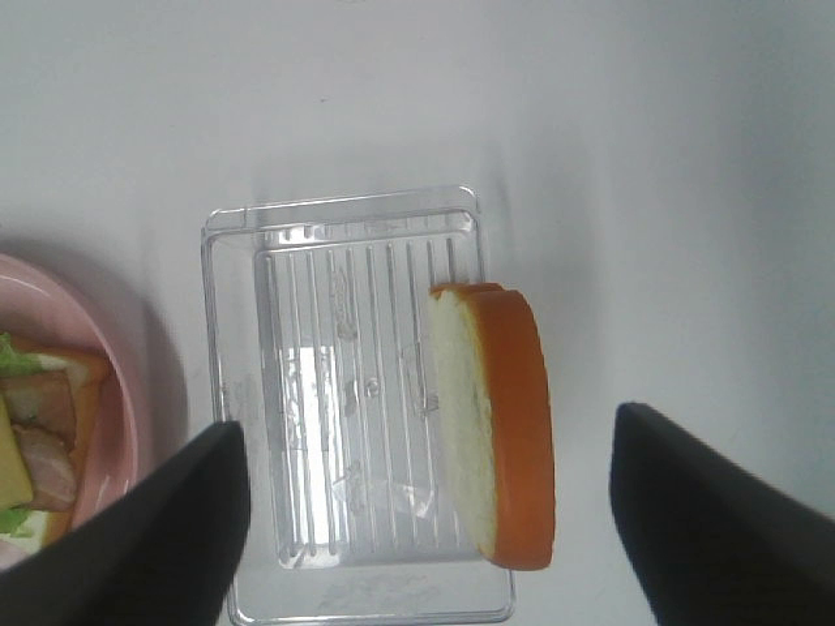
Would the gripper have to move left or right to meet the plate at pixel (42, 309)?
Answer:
left
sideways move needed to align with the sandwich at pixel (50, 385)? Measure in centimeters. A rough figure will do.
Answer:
18 cm left
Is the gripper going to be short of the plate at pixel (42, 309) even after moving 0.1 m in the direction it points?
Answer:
yes
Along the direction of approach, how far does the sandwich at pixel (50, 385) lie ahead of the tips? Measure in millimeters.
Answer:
192 mm
